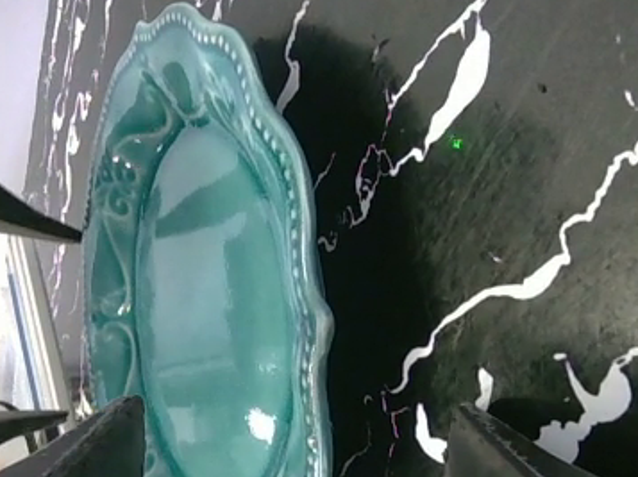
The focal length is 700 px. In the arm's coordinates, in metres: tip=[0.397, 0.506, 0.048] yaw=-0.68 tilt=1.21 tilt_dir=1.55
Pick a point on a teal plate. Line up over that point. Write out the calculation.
Teal plate: pixel (209, 317)
Spot straight below the gripper: (412, 397)
Offset right in the image ≈ -0.101 m
Offset up in the image ≈ 0.017 m
Image right, in the arm's axes = (cos(yaw), sin(yaw)) = (cos(-0.68), sin(-0.68)) = (0.778, -0.629)
Image up, in the arm's axes = (-sin(yaw), cos(yaw)) = (0.629, 0.778)
Move = offset right × image right + offset up × image up = -0.101 × (0.778, -0.629) + 0.017 × (0.629, 0.778) = (-0.068, 0.077) m
Target = tip + move = (0.397, 0.506) + (-0.068, 0.077) = (0.329, 0.583) m
Length of the move = √((-0.068)² + 0.077²) = 0.103 m
Lined up before moving (within 0.02 m)? 0.103 ≥ 0.02, so no
